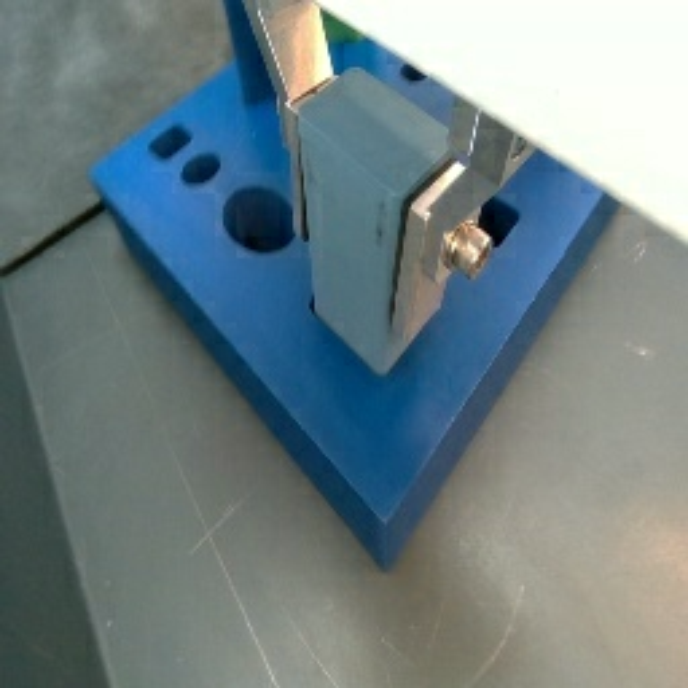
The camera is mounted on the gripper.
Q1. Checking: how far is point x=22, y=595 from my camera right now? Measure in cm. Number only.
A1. 16.0

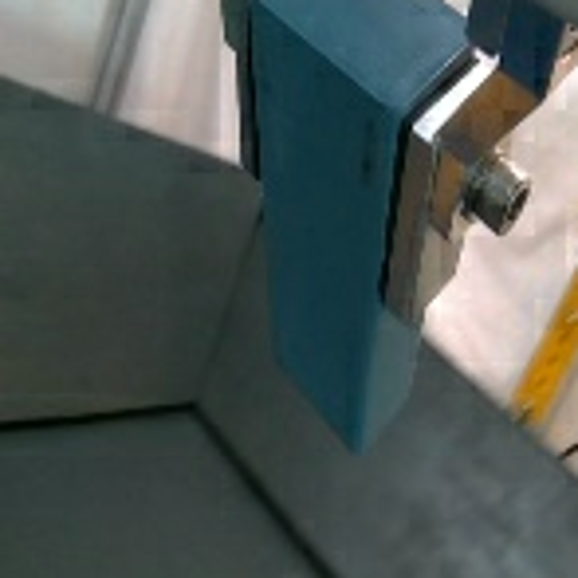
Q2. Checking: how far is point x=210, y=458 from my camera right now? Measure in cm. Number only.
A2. 57.6

